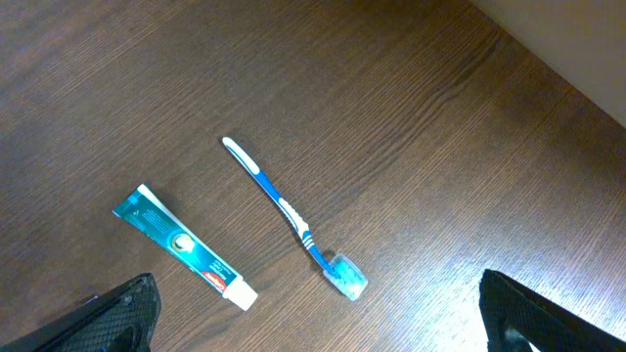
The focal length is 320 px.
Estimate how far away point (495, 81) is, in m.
0.346
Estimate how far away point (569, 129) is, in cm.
33.6
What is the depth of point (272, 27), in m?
0.347
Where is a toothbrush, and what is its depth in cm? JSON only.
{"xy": [342, 273], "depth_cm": 27.1}
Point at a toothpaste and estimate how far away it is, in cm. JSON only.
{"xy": [142, 209], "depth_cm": 27.6}
